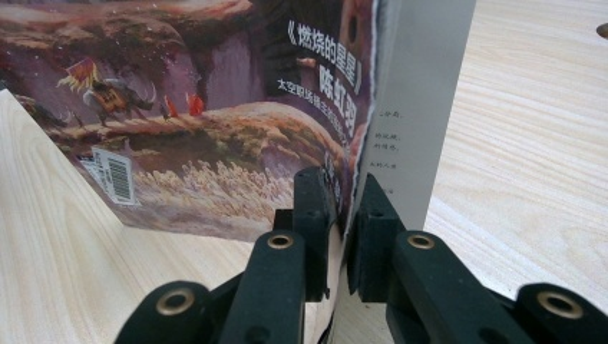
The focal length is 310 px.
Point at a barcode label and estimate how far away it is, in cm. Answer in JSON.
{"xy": [108, 168], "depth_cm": 16.8}
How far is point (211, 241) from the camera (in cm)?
19.0
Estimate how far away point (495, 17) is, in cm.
34.6
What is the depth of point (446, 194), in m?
0.192
